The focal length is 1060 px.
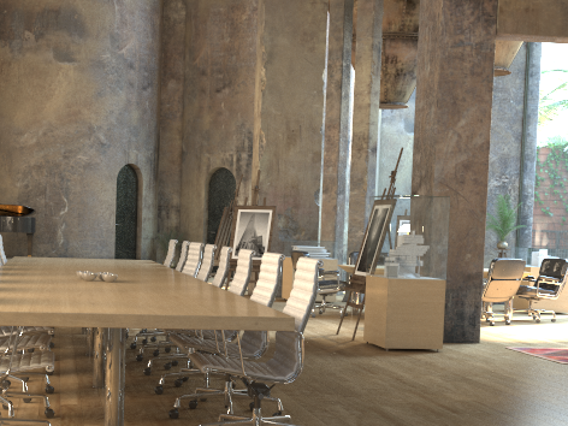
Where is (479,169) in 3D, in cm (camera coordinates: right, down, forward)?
(209, -45, 1170)

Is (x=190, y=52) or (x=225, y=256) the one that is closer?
(x=225, y=256)

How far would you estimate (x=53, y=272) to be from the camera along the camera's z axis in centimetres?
849

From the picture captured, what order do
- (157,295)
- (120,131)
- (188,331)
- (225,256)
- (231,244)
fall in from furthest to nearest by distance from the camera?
(120,131) → (231,244) → (225,256) → (188,331) → (157,295)

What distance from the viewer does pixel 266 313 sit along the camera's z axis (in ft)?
16.7

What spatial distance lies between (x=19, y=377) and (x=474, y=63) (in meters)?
6.64

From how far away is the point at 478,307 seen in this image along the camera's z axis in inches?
460

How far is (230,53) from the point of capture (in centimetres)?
2529

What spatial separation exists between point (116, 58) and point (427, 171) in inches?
559

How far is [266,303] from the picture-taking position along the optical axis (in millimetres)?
6288

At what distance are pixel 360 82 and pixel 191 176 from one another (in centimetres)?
889

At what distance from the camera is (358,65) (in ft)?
58.7

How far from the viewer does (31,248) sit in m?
22.8

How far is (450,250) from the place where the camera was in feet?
38.1

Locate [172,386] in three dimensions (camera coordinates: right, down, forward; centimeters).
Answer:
(-81, 127, 759)

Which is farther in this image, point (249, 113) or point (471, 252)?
point (249, 113)

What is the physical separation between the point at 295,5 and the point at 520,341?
8384mm

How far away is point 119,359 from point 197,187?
797 inches

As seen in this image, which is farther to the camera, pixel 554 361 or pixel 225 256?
pixel 554 361

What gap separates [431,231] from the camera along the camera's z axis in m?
58.7

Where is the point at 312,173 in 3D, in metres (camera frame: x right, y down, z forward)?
(0.47, -0.65, 18.47)

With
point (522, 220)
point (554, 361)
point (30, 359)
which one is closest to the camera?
point (30, 359)

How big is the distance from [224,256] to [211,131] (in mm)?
17513
